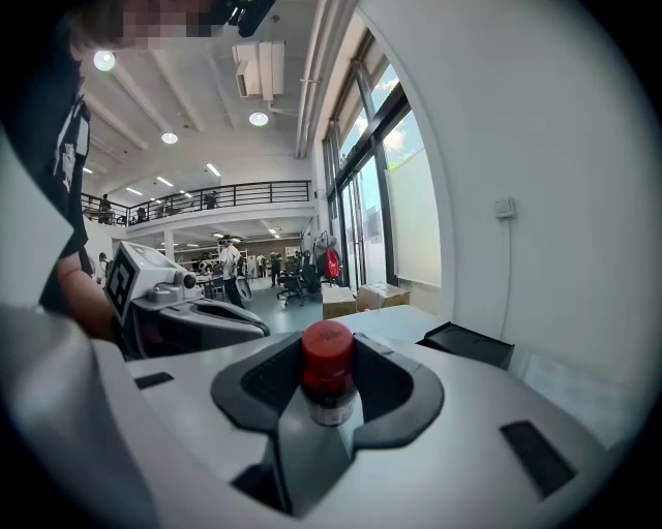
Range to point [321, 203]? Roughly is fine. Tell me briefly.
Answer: 4.2 m or so.
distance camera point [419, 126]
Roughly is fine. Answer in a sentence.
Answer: The camera is 0.8 m from point [419, 126].
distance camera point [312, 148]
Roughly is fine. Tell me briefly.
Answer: 4.2 m.
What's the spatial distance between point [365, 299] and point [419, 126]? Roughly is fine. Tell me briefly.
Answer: About 1.5 m apart.
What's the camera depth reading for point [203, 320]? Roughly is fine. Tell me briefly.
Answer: 0.1 m, roughly.
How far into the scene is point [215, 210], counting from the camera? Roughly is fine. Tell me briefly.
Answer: 4.3 m from the camera.
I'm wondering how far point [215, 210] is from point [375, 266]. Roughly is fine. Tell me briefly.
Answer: ~5.2 m
